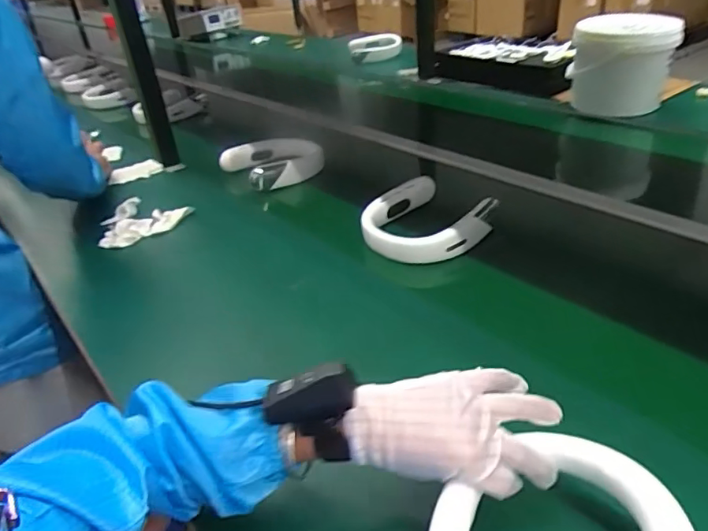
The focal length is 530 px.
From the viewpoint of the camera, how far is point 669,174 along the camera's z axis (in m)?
1.447

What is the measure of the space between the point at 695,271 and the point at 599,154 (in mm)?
518

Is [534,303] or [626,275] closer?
[534,303]

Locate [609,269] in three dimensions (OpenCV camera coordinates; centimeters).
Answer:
(86.9, 1.5, 179.4)

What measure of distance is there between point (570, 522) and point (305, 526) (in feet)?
0.744

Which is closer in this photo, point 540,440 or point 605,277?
point 540,440

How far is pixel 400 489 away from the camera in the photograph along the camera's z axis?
1.570 ft

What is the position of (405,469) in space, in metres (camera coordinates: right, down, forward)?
(0.040, 0.158, 0.409)

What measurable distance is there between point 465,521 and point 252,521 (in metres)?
0.203

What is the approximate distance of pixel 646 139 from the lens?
4.139 ft

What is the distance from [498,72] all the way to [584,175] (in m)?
0.400

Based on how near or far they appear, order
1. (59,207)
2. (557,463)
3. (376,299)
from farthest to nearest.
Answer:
(59,207), (376,299), (557,463)

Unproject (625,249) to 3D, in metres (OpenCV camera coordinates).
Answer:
(0.904, -0.054, 1.759)

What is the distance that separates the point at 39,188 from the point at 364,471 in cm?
81.3

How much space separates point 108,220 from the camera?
1.033 metres

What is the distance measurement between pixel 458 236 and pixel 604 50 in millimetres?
771

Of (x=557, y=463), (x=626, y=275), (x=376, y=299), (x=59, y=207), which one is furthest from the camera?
(x=626, y=275)

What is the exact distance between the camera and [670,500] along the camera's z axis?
0.378 meters

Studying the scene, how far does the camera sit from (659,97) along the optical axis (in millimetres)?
1307

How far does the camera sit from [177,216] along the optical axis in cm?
101.1

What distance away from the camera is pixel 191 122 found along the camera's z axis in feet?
5.758

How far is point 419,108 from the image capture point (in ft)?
5.527

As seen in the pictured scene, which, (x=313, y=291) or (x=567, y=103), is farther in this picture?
(x=567, y=103)
